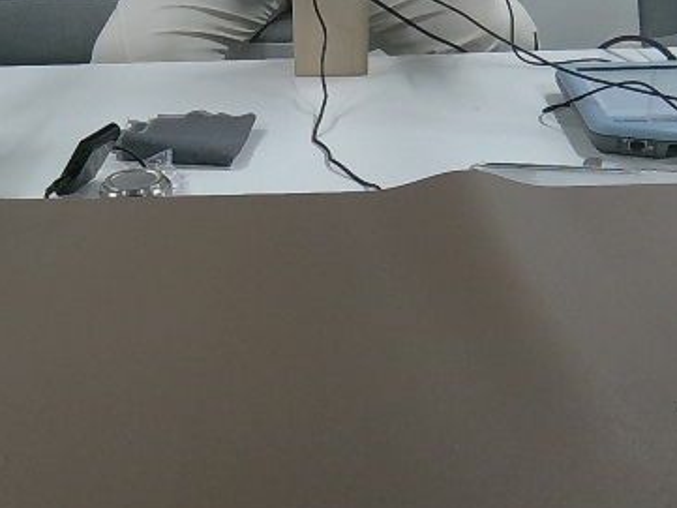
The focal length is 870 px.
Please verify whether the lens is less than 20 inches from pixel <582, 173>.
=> no
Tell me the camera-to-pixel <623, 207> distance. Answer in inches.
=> It's about 19.6 inches away.
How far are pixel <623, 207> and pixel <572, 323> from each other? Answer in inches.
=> Estimated: 5.2 inches.
